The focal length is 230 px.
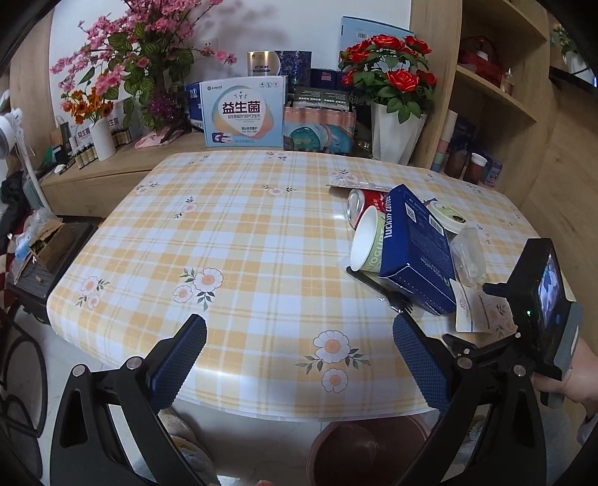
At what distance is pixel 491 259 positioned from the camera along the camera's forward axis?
337mm

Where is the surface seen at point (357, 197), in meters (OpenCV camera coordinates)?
(0.093, -0.079, 0.342)

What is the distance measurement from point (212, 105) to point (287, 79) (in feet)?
0.81

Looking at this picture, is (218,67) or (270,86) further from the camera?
(218,67)

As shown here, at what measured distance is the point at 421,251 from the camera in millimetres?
232

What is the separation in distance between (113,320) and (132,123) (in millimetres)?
1012

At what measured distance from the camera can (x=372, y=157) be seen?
2.222 feet

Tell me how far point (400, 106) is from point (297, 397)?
0.61 metres

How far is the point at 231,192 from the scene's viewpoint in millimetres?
429

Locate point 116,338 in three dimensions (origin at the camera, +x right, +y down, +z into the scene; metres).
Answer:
(-0.224, 0.112, 0.203)

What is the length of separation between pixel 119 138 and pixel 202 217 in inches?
38.54

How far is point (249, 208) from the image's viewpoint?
1.292 feet

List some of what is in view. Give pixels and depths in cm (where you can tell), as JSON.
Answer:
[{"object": "clear plastic box", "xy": [467, 254]}, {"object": "white card", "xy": [475, 310], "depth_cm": 22.8}, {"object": "white yogurt cup", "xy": [368, 243]}, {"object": "blue luckin coffee box", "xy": [419, 247], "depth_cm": 23.3}, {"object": "red can", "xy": [364, 202]}, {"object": "brown bin", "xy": [366, 449]}]

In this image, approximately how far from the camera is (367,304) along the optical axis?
268mm

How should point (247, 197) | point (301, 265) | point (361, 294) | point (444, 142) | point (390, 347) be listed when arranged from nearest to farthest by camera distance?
point (390, 347) → point (361, 294) → point (301, 265) → point (247, 197) → point (444, 142)

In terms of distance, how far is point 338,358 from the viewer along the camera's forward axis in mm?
219

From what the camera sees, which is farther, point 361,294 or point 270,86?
point 270,86

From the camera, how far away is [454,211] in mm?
355
